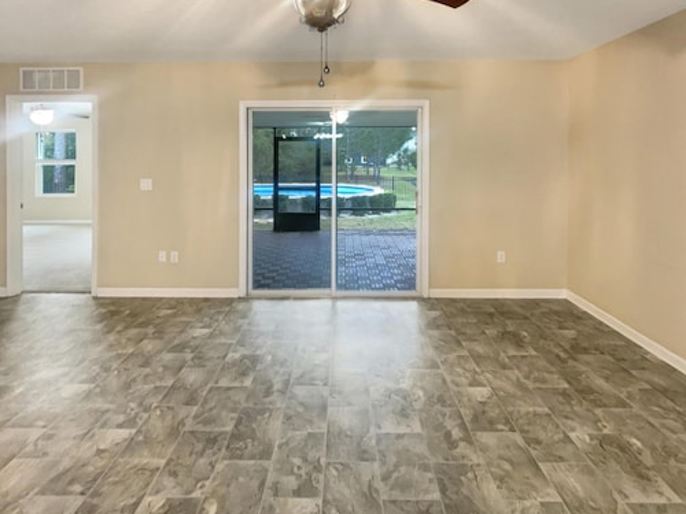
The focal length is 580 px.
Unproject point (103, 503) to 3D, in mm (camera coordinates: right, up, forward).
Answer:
(-926, -955, 2220)

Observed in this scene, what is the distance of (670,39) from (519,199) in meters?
2.21

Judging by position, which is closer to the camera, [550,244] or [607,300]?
[607,300]

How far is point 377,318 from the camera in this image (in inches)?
204

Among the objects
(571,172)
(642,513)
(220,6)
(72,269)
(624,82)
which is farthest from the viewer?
(72,269)

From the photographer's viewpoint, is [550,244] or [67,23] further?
[550,244]

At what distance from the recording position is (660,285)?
4.16m

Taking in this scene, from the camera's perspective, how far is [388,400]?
3277 millimetres

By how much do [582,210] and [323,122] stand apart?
2.94m

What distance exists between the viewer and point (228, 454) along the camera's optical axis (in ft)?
8.66

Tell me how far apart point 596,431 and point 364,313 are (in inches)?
107

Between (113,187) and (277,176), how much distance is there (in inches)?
98.3

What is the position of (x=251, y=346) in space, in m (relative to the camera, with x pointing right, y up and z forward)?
(-0.69, -0.67, 4.33)

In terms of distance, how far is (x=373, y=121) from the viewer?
20.8 feet

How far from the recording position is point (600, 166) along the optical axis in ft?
17.0

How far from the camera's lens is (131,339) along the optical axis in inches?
177

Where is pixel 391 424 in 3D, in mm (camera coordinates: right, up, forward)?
(251, -863, 2971)

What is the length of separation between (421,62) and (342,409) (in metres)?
3.98

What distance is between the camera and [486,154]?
5.97m

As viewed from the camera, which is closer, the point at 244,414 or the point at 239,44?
the point at 244,414

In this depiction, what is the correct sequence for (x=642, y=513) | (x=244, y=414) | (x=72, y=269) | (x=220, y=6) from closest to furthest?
(x=642, y=513) < (x=244, y=414) < (x=220, y=6) < (x=72, y=269)

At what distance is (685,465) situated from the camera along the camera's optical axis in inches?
101

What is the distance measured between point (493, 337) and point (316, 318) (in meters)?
1.56
